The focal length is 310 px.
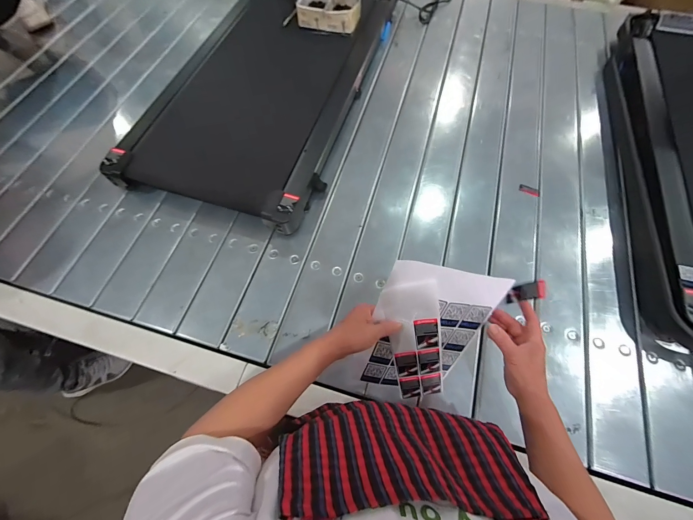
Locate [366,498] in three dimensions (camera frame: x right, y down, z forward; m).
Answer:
(0.013, 0.160, 0.209)

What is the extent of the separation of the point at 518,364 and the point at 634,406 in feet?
1.187

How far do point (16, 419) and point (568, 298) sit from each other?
1899mm

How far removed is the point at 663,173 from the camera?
2.437ft

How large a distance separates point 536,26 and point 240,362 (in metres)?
1.517

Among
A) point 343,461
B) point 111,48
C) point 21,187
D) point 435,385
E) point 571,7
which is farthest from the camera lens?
point 571,7

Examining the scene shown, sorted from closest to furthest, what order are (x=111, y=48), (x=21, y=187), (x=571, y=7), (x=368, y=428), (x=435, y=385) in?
(x=368, y=428), (x=435, y=385), (x=21, y=187), (x=111, y=48), (x=571, y=7)

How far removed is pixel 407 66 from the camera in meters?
1.041

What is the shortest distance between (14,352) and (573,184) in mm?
1723

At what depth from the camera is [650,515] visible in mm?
506

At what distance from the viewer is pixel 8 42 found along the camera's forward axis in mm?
1302

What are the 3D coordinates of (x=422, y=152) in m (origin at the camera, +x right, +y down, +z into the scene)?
(0.207, -0.291, 0.846)

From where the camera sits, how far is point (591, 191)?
79.8 centimetres

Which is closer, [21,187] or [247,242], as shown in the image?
[247,242]

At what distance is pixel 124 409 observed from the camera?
1372mm

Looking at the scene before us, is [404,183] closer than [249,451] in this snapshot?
No

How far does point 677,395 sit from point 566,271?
0.290 m

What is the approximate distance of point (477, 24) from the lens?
1.149 m

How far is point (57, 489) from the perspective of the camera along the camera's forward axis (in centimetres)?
119.6

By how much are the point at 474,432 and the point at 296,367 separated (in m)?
0.215

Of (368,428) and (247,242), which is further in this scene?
(247,242)

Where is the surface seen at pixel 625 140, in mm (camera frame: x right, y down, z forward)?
(761, -327, 848)

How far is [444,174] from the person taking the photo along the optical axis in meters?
0.809
